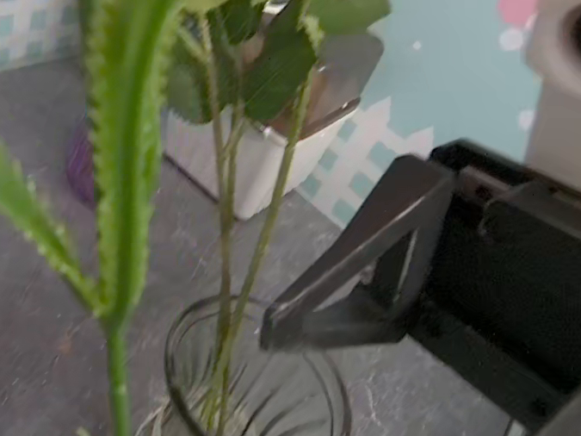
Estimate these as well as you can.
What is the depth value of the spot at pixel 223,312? 31.2 centimeters
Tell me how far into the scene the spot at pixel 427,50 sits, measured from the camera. 74.6 centimeters
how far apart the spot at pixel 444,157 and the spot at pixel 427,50 54.4 centimeters
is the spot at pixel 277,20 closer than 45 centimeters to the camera yes
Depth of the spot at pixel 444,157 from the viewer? 23.7 centimeters
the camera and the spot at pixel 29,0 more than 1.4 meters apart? no
